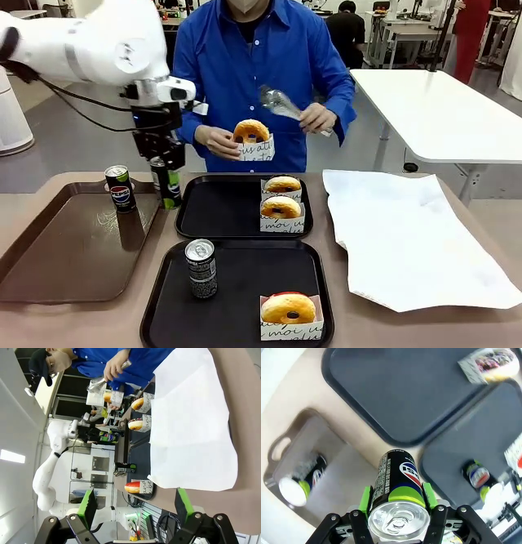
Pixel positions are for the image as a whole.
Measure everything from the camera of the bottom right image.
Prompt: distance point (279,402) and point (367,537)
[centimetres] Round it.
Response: Just about 32 centimetres.

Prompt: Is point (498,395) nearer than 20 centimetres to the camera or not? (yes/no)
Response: No.

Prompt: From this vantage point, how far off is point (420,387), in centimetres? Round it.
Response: Roughly 25 centimetres from the viewpoint.

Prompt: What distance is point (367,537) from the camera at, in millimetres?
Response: Approximately 79 millimetres.

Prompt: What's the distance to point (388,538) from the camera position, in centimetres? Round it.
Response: 11 centimetres, roughly.

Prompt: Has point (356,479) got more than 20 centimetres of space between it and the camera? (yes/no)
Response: Yes.

